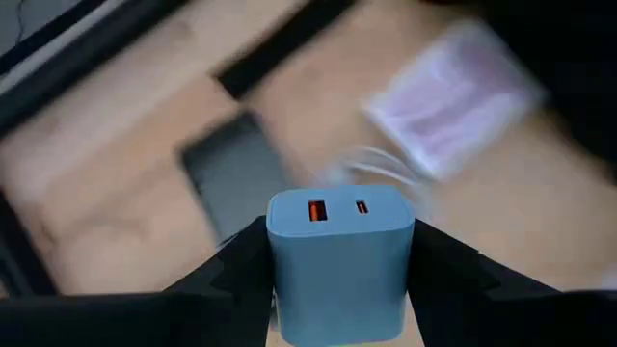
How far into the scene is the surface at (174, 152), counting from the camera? 24.8 cm
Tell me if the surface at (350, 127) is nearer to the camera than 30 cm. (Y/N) Y
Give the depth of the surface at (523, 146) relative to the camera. 21.7 cm
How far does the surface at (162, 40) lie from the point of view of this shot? 24.9 cm
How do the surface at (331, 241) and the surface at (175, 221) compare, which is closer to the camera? The surface at (331, 241)
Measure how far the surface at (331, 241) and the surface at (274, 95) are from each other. 18.1 cm
